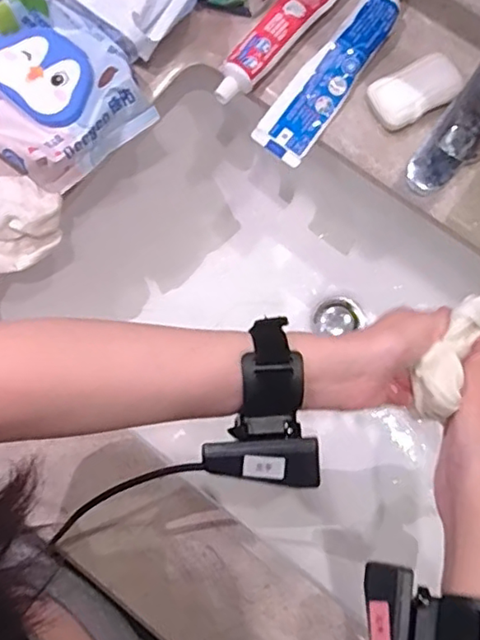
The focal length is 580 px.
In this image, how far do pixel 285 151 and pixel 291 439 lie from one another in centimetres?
29.6

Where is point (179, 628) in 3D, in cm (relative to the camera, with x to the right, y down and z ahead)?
(-4.7, 23.9, 45.2)

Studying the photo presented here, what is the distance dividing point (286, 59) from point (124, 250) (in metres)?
0.253

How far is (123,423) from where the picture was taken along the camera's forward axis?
13.07 inches

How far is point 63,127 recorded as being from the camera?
50.1 cm

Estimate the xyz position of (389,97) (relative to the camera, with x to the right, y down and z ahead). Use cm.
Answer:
(13.3, -19.7, 51.1)

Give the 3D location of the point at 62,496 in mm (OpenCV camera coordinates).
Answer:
(-143, 142, 476)

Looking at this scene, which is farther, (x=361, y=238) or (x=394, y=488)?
(x=361, y=238)

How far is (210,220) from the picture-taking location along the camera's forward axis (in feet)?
2.244

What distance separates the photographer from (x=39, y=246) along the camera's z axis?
519 mm

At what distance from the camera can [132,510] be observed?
469 mm

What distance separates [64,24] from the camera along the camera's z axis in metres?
0.534

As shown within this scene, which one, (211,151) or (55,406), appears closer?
(55,406)

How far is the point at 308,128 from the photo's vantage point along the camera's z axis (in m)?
0.535

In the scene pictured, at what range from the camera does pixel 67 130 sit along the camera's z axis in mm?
495

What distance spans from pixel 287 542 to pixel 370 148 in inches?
14.62

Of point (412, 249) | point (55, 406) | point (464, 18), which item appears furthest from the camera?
point (412, 249)

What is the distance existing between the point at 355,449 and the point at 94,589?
29.8 centimetres

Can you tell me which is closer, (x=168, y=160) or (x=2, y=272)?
(x=2, y=272)

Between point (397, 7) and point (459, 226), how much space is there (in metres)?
0.214

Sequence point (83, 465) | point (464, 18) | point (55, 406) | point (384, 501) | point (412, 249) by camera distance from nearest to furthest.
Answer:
1. point (55, 406)
2. point (83, 465)
3. point (464, 18)
4. point (384, 501)
5. point (412, 249)

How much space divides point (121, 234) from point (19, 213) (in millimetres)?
138

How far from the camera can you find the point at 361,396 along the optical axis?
0.353 m
